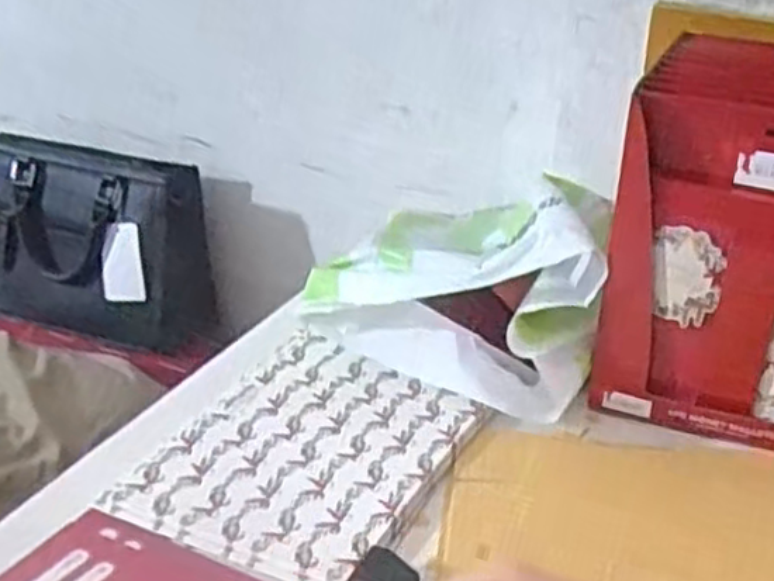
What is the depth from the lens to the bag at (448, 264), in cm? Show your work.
Opposite edges: (300, 297), (600, 297)
True span across the view ≈ 25.1 cm
Span in the image = 600 − 300 = 300 px
Focal length ≈ 930 px
Distance from the camera = focal length × true span ÷ span in the image = 930 × 25.1 ÷ 300 = 77.8 cm
